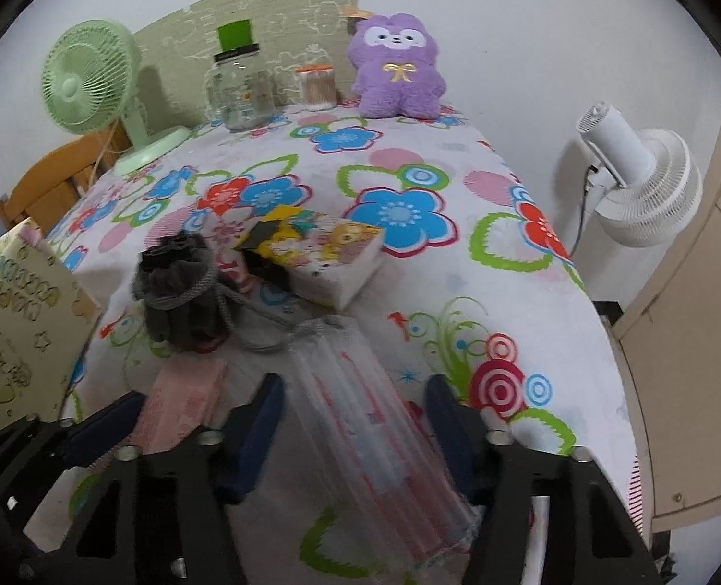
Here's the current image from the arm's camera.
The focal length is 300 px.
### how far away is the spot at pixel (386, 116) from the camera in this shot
roughly 36.6 cm

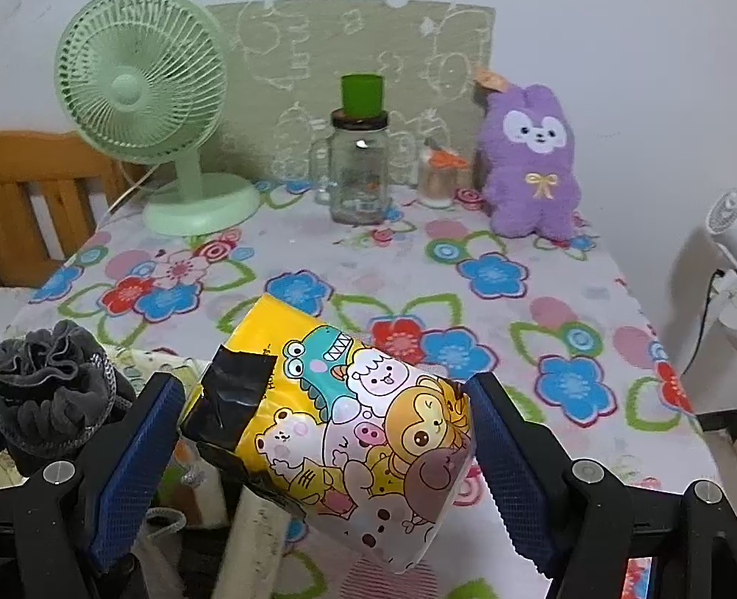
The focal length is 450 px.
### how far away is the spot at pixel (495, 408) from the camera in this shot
roughly 10.0 cm

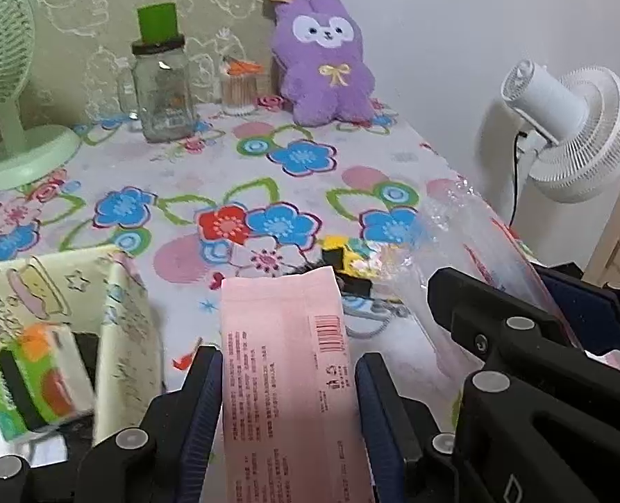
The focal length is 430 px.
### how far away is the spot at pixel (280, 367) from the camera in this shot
roughly 11.9 cm

